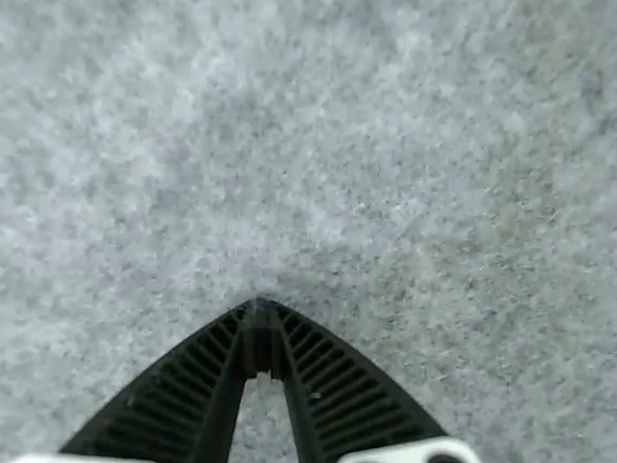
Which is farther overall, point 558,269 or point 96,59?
point 558,269

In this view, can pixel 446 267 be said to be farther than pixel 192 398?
Yes

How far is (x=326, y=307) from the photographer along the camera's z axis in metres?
0.120

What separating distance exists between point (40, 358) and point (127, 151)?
5.4 centimetres

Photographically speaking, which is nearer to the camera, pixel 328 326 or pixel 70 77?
pixel 70 77

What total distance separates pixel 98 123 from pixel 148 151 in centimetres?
1.1

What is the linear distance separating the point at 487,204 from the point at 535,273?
0.077ft

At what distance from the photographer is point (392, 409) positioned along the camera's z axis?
87 mm

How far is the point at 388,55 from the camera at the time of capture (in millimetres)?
104

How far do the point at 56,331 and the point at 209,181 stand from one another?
51 millimetres

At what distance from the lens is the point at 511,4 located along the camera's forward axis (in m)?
0.104

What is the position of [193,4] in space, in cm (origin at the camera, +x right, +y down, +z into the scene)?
(-2.3, -4.4, 9.6)

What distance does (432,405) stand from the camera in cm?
13.3

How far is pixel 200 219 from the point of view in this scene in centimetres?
10.9

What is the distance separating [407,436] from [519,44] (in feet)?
0.271

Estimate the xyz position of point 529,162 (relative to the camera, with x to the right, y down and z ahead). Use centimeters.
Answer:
(5.1, -1.6, 11.6)

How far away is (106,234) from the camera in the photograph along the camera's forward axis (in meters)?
0.107

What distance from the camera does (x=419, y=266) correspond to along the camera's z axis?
0.121 metres

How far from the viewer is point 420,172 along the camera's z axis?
11.4cm

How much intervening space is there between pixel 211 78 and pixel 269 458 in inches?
3.78

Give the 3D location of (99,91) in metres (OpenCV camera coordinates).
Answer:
(-0.042, -0.028, 0.098)
